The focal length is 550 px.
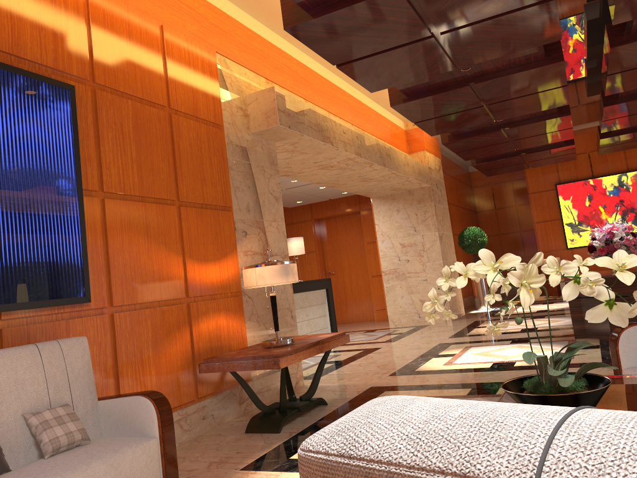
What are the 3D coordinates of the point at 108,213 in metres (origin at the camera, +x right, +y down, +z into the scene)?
(-1.47, -0.03, 3.86)

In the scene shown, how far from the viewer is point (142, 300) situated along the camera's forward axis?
13.2 feet

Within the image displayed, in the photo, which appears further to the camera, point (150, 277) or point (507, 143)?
point (507, 143)

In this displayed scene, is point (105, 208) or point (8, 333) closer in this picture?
point (8, 333)

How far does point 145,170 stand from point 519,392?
129 inches

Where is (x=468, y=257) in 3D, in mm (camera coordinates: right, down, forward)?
(4097, 1106, 15095)

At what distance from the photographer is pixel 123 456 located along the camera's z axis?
8.94 ft

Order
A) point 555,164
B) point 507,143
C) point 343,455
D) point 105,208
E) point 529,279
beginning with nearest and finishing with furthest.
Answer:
1. point 343,455
2. point 529,279
3. point 105,208
4. point 507,143
5. point 555,164

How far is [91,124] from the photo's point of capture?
3.86m

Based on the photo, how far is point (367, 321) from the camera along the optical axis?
44.1ft

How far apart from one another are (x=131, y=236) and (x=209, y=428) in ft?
5.66

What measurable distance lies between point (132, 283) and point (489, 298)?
2962mm

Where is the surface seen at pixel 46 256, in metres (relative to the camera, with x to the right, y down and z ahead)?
(-1.63, 0.23, 3.30)

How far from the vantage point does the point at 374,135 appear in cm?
960

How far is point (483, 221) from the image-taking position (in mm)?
17442

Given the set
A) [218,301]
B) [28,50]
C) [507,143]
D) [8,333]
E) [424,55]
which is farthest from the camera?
[507,143]

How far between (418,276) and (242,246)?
21.5 ft

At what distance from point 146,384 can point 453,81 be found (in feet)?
16.9

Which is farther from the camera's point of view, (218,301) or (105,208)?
(218,301)

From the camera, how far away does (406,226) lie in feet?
37.4

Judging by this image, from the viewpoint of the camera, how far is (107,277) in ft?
12.4

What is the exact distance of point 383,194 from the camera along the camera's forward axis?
37.8 ft

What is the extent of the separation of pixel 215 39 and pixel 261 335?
298 centimetres
